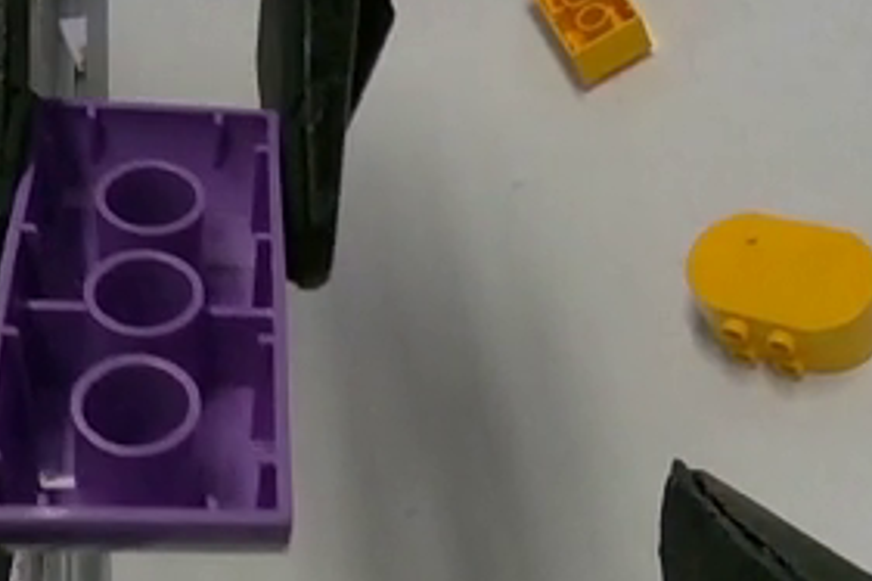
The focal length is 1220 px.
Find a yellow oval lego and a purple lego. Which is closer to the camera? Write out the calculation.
Yellow oval lego: pixel (789, 290), depth ~ 39.4 cm
Purple lego: pixel (138, 324), depth ~ 14.6 cm
Compare the depths: 14.6 < 39.4
Answer: purple lego
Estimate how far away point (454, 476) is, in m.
0.453
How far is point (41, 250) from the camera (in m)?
0.148
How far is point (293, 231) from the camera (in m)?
0.156
